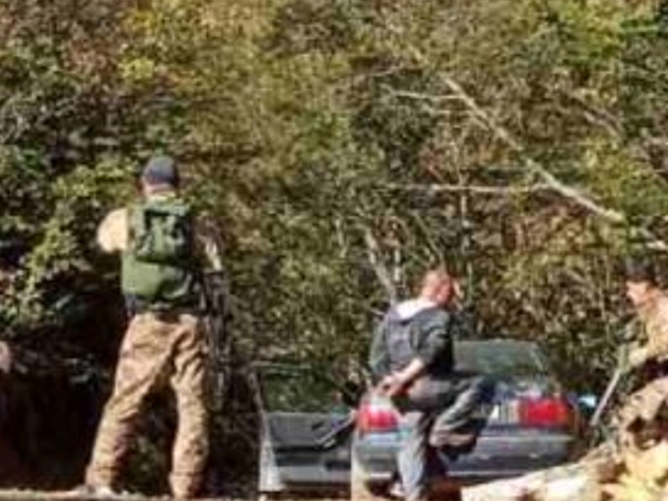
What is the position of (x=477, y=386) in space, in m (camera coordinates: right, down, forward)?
(0.88, 0.84, 12.81)

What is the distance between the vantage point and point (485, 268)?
31441 millimetres

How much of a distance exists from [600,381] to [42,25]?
9.21 metres

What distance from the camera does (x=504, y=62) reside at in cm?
2761

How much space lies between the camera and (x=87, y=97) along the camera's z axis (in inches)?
1015

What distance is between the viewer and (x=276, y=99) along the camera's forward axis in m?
29.7

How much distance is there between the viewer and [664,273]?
23.9 m

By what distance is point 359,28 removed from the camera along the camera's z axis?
1156 inches

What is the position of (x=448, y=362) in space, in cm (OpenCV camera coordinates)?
(68, 67, 1241)

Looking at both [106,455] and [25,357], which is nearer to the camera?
[106,455]

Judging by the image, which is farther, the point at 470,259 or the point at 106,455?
the point at 470,259

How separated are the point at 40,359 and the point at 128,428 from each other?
1157 centimetres

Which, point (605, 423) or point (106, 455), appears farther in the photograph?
point (605, 423)

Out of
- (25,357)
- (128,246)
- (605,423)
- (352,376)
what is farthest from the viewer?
(352,376)

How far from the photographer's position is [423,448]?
12529mm

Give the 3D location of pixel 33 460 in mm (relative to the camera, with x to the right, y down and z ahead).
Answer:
(-3106, 2185, 22055)

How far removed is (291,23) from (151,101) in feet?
12.8

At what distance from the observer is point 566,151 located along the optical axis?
2710cm

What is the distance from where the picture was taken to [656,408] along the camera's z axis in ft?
42.2

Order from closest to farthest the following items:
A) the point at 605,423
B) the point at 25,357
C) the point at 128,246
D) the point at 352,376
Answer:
the point at 128,246
the point at 605,423
the point at 25,357
the point at 352,376

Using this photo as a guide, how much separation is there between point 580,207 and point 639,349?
13266 millimetres

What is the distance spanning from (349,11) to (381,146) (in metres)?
2.01

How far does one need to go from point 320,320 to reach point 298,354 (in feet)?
2.30
